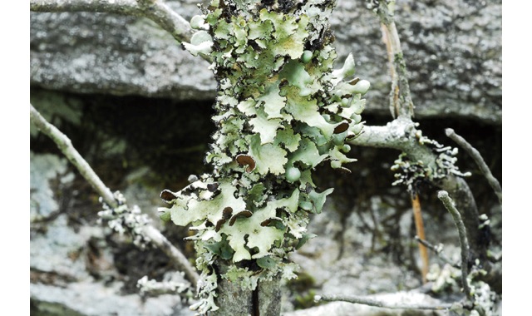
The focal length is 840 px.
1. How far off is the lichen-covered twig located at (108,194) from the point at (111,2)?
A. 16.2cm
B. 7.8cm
B
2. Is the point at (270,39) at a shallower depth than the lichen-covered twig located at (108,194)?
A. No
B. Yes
B
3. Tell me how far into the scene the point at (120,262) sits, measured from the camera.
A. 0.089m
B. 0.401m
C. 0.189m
B
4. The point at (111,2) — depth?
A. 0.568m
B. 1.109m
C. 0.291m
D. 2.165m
C
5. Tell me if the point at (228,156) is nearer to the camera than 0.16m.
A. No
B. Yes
A
